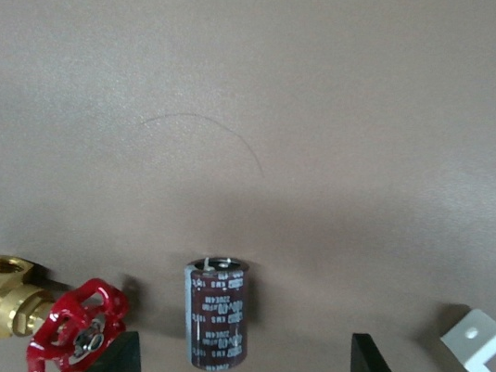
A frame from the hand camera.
<question>What is the real-world size of the electrolytic capacitor at its longest, in centimetres?</question>
<answer>5.2 cm</answer>
<question>Any idea how wide the electrolytic capacitor is, in centimetres?</question>
<answer>2.7 cm</answer>
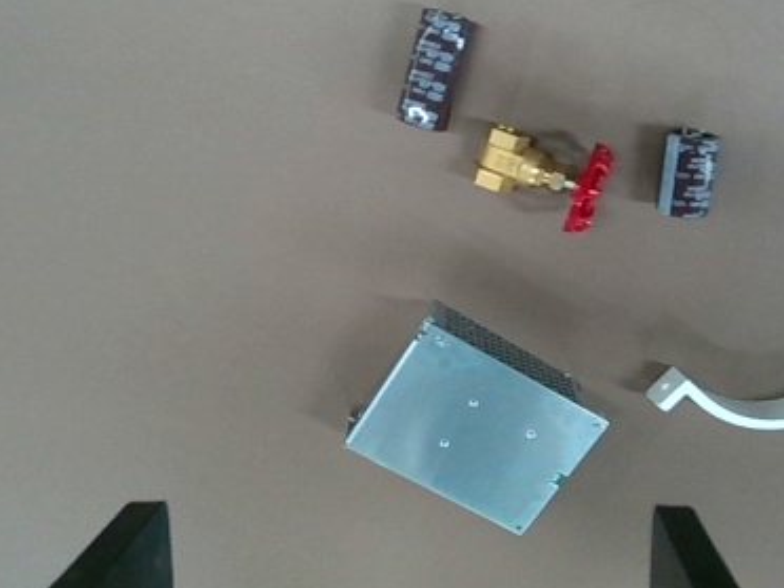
<question>Any idea how wide the grey box is, in centimetres?</question>
<answer>13.2 cm</answer>
